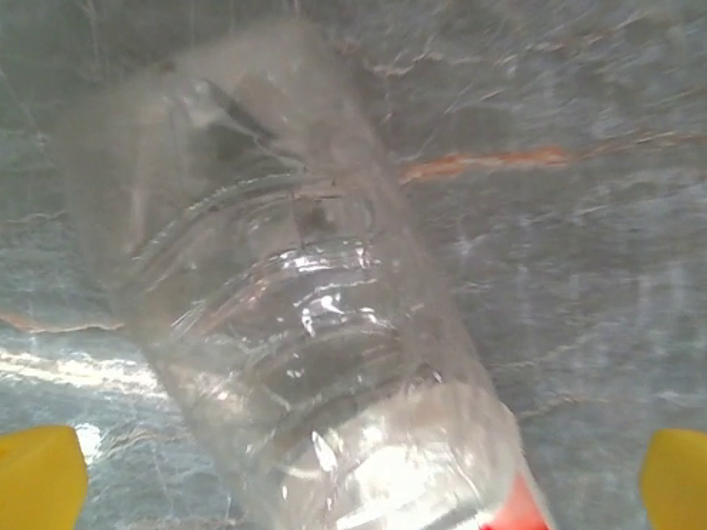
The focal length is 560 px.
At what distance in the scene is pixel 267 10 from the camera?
0.143 metres

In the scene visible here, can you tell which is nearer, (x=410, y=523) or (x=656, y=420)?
(x=410, y=523)

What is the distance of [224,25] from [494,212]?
0.093 m

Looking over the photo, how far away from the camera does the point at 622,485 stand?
0.661ft

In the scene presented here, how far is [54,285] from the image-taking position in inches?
5.68

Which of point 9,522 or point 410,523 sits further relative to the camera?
point 410,523

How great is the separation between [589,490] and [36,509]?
0.586ft

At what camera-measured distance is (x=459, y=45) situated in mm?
157

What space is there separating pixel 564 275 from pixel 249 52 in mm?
117

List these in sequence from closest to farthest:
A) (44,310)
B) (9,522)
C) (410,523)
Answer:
(9,522)
(410,523)
(44,310)

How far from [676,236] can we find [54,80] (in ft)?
0.629

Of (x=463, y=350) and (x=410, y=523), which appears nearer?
(x=410, y=523)

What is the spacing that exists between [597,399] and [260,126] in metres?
0.144

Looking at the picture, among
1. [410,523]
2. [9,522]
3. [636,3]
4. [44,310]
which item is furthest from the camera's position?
[636,3]

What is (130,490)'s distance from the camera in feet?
0.525

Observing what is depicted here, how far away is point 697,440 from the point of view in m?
0.084

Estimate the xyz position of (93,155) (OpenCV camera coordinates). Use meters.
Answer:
(-0.065, -0.027, 0.139)

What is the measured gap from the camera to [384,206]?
0.491 ft

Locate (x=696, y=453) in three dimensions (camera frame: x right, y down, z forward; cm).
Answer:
(5.0, 2.7, 8.1)

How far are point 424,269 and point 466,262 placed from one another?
18 millimetres

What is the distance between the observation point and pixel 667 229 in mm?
186

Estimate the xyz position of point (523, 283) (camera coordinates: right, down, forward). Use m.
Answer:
(0.053, 0.006, 0.176)

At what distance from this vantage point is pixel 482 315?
175 mm
